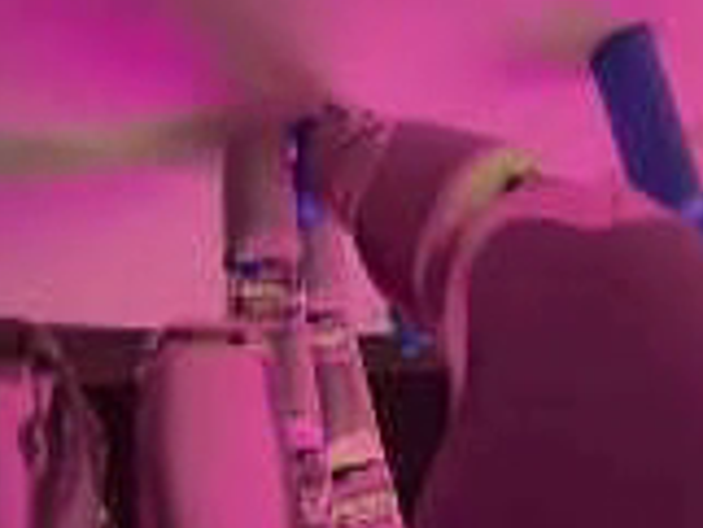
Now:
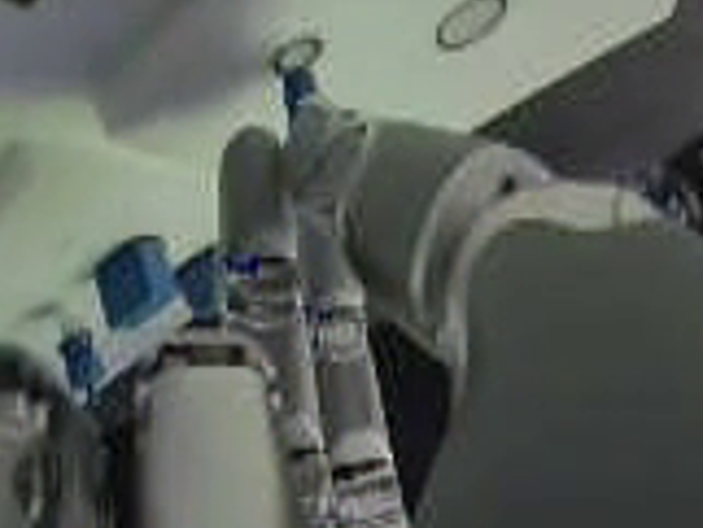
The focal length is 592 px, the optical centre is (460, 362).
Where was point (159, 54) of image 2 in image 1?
out of view
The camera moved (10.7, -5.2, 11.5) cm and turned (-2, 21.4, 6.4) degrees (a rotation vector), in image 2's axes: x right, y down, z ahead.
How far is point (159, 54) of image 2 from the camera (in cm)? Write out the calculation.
Match in image 1: out of view, so can't triangulate
Estimated depth ≈ 10.5 cm
